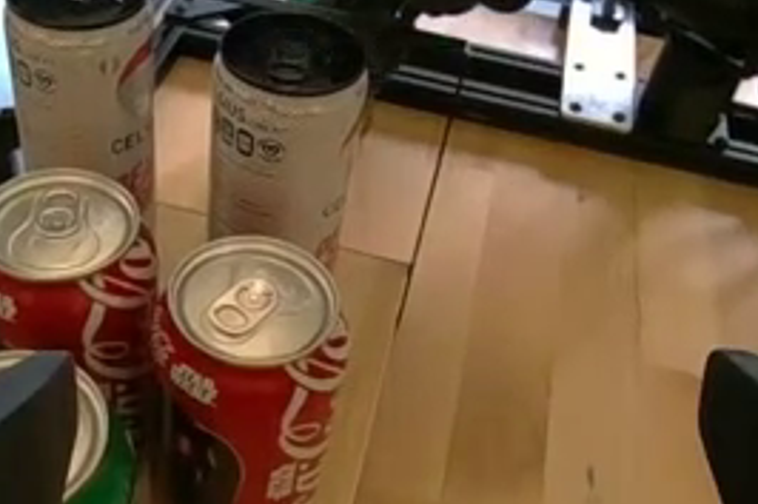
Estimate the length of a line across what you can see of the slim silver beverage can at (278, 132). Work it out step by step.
True size ≈ 5.4 cm
Edge pixels: (214, 119), (357, 148)
Apparent size = √((357 - 214)² + (148 - 119)²) = 146 px
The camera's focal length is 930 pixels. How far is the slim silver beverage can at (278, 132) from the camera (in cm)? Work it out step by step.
Depth = focal length × true size / apparent size = 930 × 5.4 / 146 = 34.4 cm
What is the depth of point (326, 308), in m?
0.295
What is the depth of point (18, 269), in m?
0.295
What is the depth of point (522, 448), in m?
0.463
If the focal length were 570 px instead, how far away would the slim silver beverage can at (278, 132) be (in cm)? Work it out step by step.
Depth = focal length × true size / apparent size = 570 × 5.4 / 146 = 21.1 cm
